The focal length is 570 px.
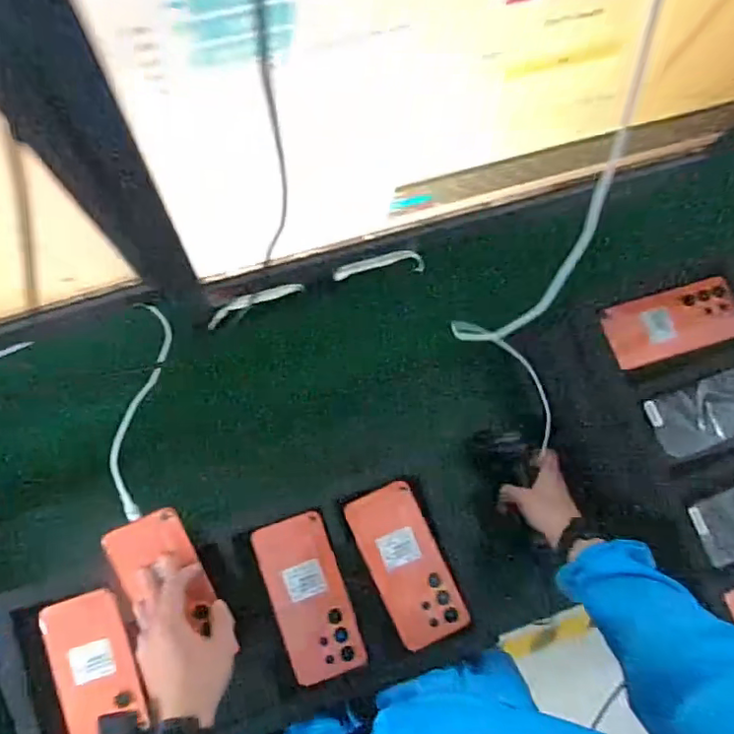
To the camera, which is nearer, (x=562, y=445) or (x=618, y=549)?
(x=618, y=549)

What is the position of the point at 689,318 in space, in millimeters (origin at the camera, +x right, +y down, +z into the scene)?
(400, -53, 742)

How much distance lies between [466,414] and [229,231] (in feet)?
1.585

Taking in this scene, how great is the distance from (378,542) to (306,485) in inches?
3.98

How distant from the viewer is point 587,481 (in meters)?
0.703

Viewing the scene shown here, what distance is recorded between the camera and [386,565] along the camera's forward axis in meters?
0.604

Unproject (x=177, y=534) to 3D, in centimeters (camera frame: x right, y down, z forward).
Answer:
(-19.7, 17.7, 57.1)

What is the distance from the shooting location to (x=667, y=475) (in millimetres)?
654

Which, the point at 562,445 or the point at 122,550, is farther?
the point at 562,445

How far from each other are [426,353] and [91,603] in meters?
0.474

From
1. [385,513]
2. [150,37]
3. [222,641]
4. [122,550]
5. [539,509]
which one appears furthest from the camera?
[539,509]

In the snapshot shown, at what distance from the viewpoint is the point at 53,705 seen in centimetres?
53.5

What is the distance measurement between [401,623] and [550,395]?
1.139 ft

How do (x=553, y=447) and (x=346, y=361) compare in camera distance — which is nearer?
(x=346, y=361)

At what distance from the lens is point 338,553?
60.4 cm

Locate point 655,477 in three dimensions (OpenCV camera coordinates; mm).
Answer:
(330, 132, 659)

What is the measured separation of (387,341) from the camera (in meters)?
0.688

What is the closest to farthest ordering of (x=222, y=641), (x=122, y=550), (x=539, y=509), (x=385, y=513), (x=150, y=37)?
(x=150, y=37), (x=222, y=641), (x=122, y=550), (x=385, y=513), (x=539, y=509)

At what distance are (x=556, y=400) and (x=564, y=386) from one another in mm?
20

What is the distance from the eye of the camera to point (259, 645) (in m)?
0.565

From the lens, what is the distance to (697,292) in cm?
74.7

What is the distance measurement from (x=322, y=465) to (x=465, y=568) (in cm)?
23.5

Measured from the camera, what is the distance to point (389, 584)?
59.7 cm
